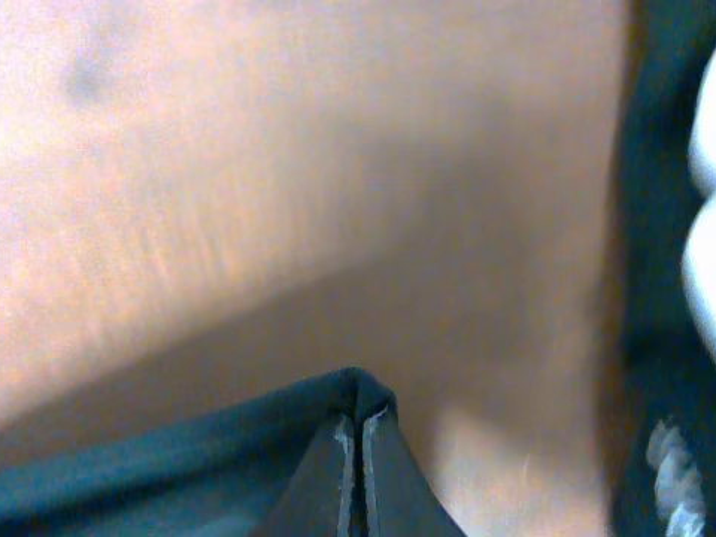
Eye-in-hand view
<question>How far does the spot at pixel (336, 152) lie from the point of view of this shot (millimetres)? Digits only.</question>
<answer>186</answer>
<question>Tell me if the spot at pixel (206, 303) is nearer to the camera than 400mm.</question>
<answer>yes</answer>
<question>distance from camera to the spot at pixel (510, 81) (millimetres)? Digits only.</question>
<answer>178</answer>
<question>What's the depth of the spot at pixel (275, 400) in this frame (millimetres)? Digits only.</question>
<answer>167</answer>
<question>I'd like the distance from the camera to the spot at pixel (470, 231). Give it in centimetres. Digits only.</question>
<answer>16.9</answer>
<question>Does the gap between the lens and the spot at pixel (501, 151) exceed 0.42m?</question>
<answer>no</answer>
